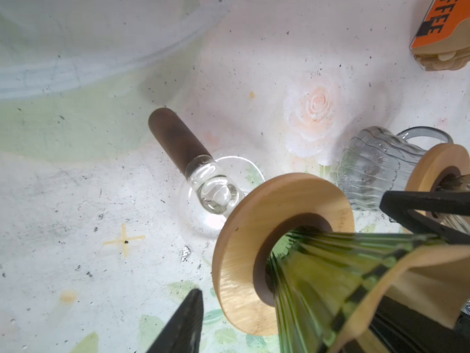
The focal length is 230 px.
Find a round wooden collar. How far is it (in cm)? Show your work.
Pixel: (295, 200)
Opposite edges: (224, 313), (324, 180)
Apparent size = √((324 - 224)² + (313 - 180)²) = 166 px
Actual size ≈ 9.1 cm
Distance from the camera = focal length · actual size / apparent size = 230 · 9.1 / 166 = 12.6 cm
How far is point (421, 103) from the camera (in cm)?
35.6
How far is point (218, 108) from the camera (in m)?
0.218
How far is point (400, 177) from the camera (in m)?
0.241
